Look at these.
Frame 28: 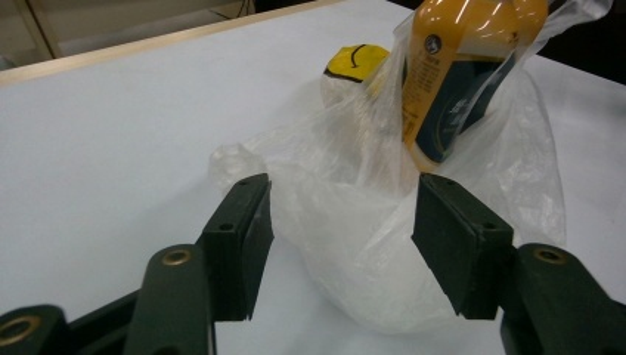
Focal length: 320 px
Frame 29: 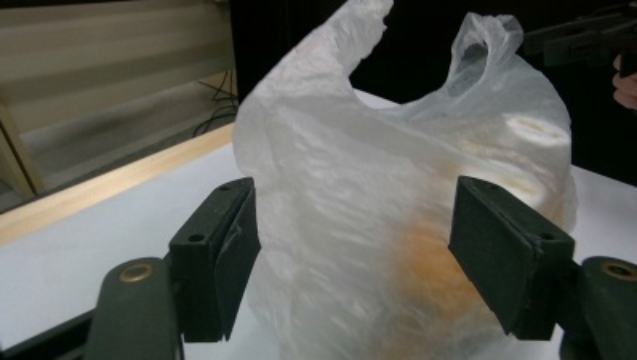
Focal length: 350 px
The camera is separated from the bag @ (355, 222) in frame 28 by 0.221 m.
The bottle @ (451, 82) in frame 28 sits 0.186 m from the camera.
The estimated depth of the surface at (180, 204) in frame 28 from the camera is 0.219 m.
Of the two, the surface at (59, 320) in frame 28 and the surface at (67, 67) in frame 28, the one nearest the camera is the surface at (59, 320) in frame 28.
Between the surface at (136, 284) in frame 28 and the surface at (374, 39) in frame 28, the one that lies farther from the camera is the surface at (374, 39) in frame 28.
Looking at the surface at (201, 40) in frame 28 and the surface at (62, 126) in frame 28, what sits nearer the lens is the surface at (62, 126) in frame 28.
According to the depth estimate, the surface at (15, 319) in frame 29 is 0.239 m from the camera.
